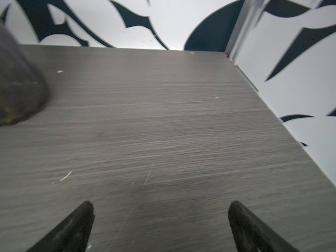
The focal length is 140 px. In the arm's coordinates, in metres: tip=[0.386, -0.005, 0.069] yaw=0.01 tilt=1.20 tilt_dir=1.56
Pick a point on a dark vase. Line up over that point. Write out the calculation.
Dark vase: at (2, 83)
Where the gripper would land: (160, 225)
Offset right in the image ≈ -0.185 m
Offset up in the image ≈ 0.120 m
Image right, in the arm's axes = (cos(yaw), sin(yaw)) = (cos(0.01), sin(0.01)) = (1.000, 0.010)
Image up, in the arm's axes = (-sin(yaw), cos(yaw)) = (-0.010, 1.000)
Move = offset right · image right + offset up · image up = -0.185 · (1.000, 0.010) + 0.120 · (-0.010, 1.000) = (-0.186, 0.118) m
New position = tip + move = (0.386, -0.005) + (-0.186, 0.118) = (0.200, 0.113) m
Distance to move = √((-0.186)² + 0.118²) = 0.220 m
Already lined up (within 0.02 m)? 0.220 ≥ 0.02, so no
